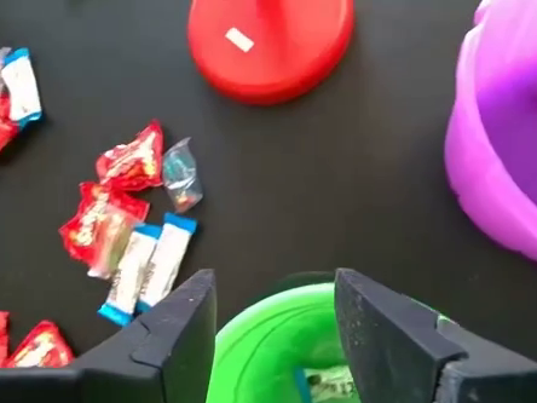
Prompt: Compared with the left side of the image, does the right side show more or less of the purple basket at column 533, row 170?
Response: More

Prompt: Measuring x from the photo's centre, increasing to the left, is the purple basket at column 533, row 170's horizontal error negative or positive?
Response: Negative

